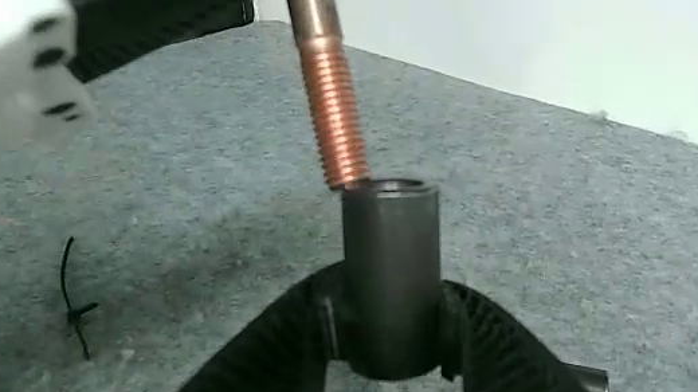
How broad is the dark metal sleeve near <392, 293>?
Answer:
roughly 2 centimetres
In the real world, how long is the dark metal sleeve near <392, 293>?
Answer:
roughly 4 centimetres
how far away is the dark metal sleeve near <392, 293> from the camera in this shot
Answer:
roughly 11 centimetres
